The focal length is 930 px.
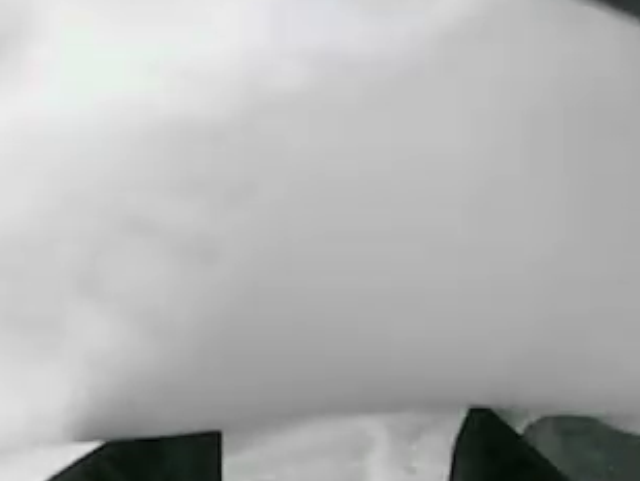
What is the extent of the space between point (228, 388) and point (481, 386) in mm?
34

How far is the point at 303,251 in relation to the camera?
12.0cm

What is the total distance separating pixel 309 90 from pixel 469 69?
19 millimetres

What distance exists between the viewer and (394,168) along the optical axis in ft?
0.388

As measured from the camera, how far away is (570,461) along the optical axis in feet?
0.465

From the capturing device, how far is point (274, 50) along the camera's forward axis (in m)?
0.114

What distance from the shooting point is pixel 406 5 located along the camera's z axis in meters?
0.110

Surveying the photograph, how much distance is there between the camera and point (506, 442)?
0.119 metres

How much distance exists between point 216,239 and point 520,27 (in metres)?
0.045

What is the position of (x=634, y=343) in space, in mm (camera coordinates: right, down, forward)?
(41, 13, 123)

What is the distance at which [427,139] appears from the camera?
11.6 cm

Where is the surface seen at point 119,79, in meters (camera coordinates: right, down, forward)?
(-0.025, -0.020, 0.116)

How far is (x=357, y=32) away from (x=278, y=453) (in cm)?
6.2

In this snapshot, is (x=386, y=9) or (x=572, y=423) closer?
(x=386, y=9)

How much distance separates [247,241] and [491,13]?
4.0 cm

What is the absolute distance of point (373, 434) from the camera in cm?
13.2

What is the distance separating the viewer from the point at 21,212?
121mm

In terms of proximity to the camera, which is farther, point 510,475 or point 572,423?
point 572,423

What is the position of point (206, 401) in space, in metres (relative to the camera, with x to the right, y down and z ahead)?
(-0.016, 0.022, 0.126)
